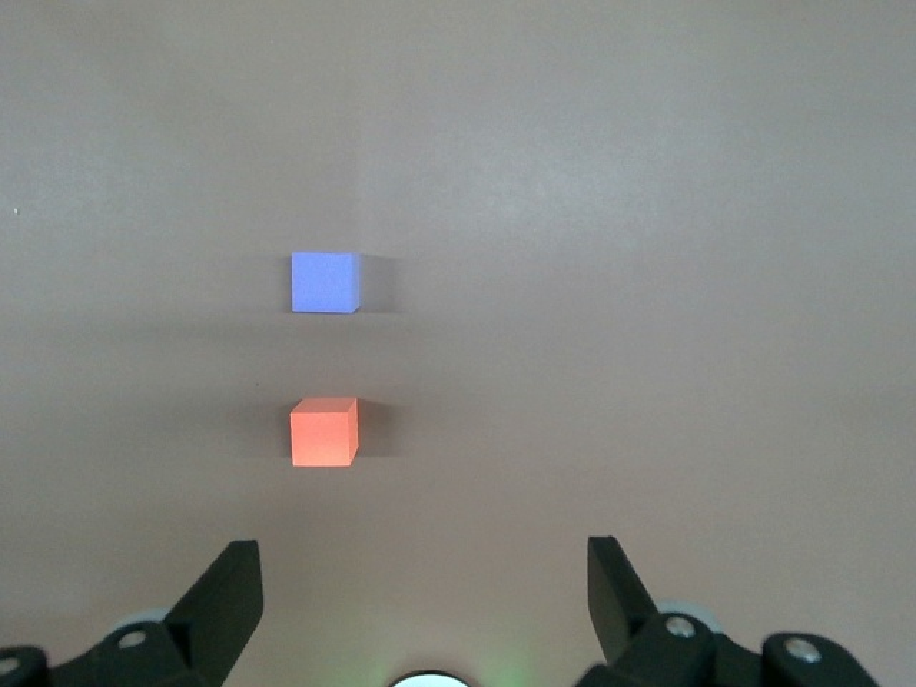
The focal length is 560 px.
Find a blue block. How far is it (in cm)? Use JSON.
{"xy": [325, 278], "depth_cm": 55.6}
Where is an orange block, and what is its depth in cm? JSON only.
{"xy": [322, 422], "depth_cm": 59.0}
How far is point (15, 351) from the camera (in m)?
0.627
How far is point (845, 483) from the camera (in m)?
0.679
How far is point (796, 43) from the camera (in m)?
0.582
